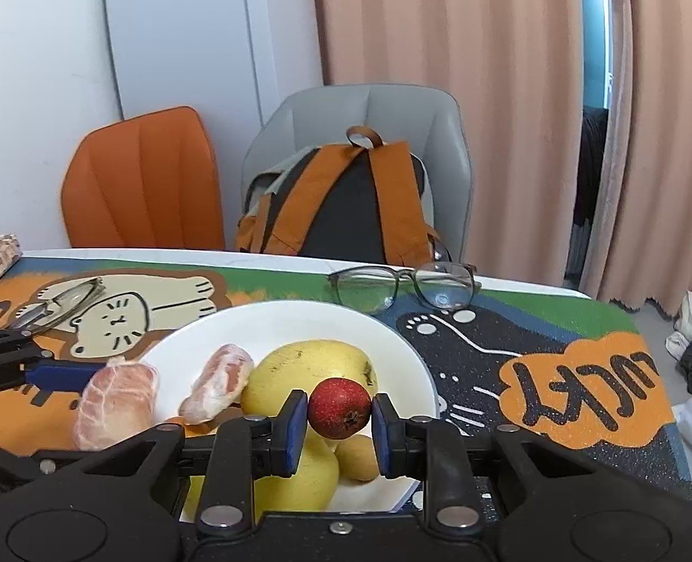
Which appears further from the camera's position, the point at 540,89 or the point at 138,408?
the point at 540,89

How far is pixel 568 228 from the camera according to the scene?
1324 millimetres

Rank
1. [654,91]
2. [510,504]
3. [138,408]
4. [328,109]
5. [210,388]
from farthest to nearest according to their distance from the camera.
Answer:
[654,91] → [328,109] → [210,388] → [138,408] → [510,504]

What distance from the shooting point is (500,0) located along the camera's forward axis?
1004 millimetres

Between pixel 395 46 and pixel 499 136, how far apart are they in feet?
1.53

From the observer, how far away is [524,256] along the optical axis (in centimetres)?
142.9

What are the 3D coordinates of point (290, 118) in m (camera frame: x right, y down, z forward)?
(-0.114, -0.339, 0.784)

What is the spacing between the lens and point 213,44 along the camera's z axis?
34.68 inches

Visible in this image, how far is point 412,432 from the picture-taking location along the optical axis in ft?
0.34

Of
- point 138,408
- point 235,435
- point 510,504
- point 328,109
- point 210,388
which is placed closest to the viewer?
point 510,504

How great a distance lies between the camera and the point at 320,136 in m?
0.77

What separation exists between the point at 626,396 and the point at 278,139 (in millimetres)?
746

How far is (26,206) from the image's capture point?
779 millimetres

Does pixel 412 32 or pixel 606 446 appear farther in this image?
pixel 412 32

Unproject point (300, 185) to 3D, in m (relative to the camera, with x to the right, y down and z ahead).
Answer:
(-0.079, -0.166, 0.684)

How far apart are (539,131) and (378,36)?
631 mm

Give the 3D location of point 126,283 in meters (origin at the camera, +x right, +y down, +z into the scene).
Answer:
(-0.265, 0.000, 0.436)

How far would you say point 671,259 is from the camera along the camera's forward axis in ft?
4.06

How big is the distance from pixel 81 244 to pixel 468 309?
1046 mm

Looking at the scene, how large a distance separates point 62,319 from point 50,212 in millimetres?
720

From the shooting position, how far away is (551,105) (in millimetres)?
1130

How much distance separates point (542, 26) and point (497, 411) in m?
1.31

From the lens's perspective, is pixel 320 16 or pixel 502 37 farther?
pixel 320 16
